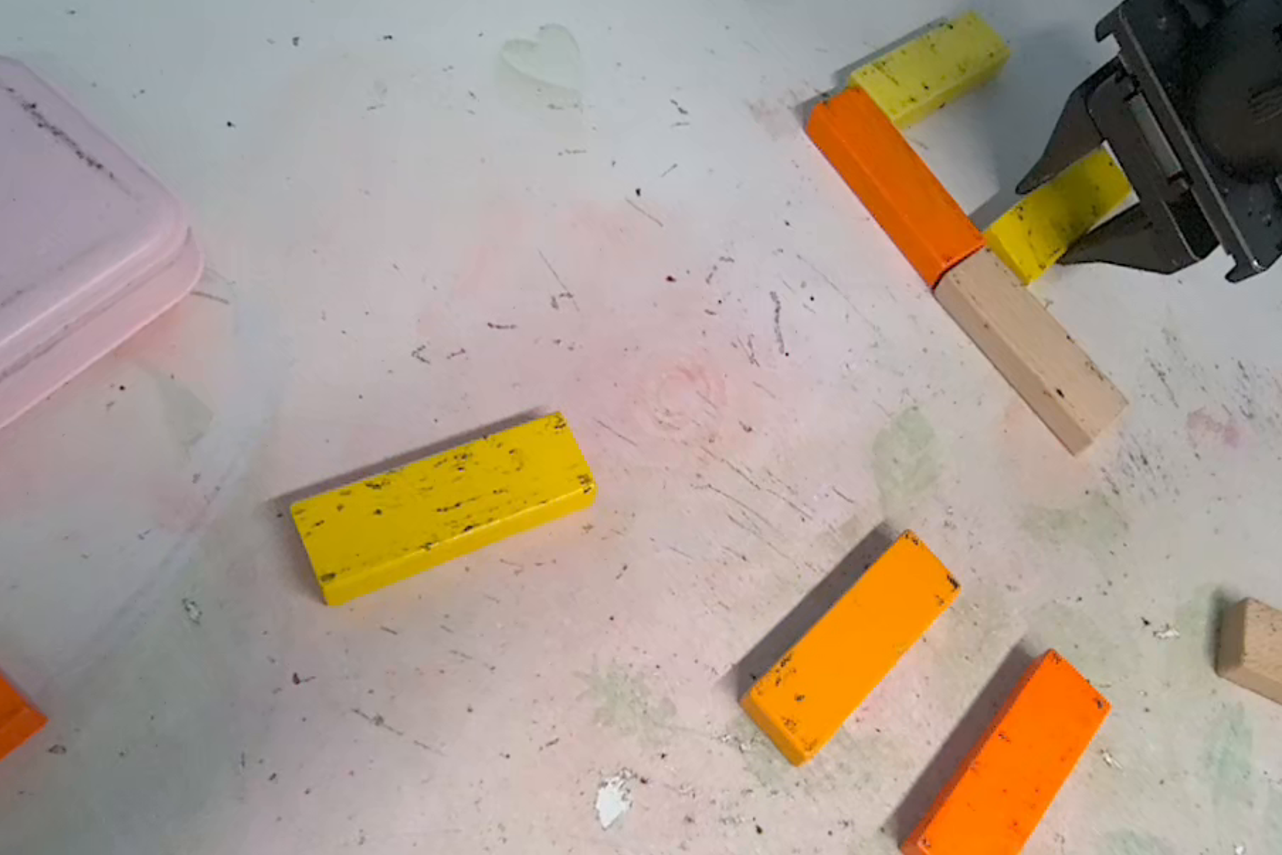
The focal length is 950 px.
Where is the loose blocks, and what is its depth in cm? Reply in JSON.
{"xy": [441, 506], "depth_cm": 29.9}
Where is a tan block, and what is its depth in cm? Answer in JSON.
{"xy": [1030, 353], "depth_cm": 38.5}
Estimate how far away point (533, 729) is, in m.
0.295
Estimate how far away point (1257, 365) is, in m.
0.446
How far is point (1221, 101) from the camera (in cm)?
31.7
